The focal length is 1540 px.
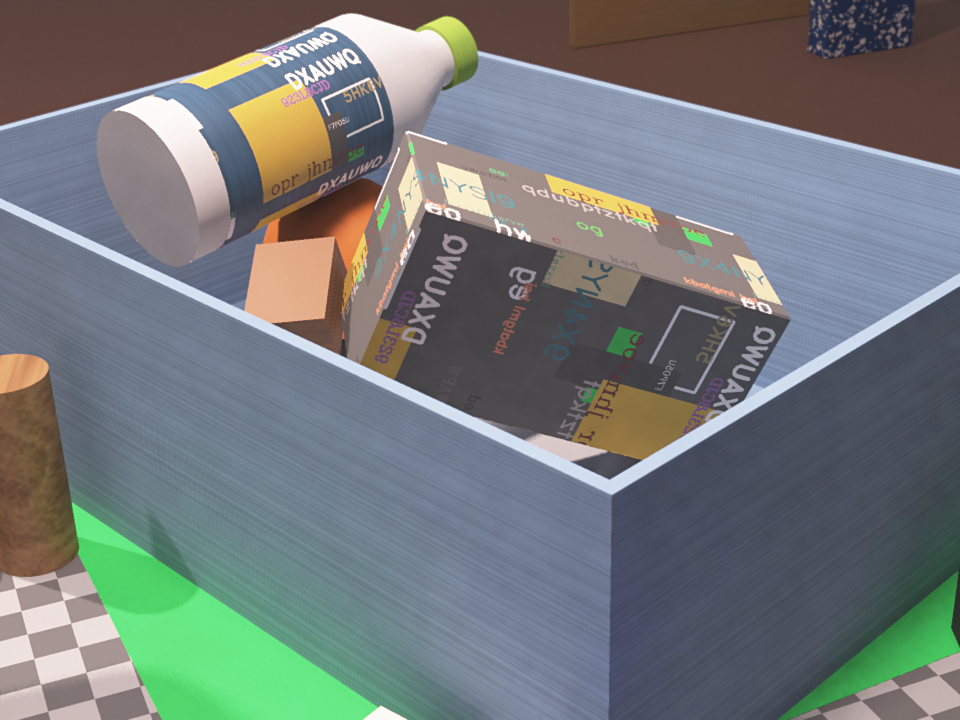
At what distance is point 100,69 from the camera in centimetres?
339.1

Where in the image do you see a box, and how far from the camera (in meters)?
[554, 303], 0.527 meters

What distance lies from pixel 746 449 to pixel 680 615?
0.049 m

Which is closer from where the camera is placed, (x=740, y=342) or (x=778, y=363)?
(x=740, y=342)

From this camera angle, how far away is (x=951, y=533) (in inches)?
21.06

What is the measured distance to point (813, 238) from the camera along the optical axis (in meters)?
0.624

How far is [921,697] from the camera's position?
489 millimetres

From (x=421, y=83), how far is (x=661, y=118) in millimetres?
104

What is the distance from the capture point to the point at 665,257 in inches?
21.48

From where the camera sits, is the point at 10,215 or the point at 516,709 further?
the point at 10,215

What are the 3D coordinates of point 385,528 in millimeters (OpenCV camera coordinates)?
(-28, 50, 453)

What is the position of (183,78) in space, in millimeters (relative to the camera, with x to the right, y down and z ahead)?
(-136, -129, 705)

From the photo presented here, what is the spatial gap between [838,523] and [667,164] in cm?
24.0

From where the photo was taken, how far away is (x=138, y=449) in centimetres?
55.0

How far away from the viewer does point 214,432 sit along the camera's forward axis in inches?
19.93

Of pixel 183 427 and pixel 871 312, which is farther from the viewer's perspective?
pixel 871 312

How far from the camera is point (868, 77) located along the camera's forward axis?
3.185 metres

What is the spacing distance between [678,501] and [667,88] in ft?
9.311
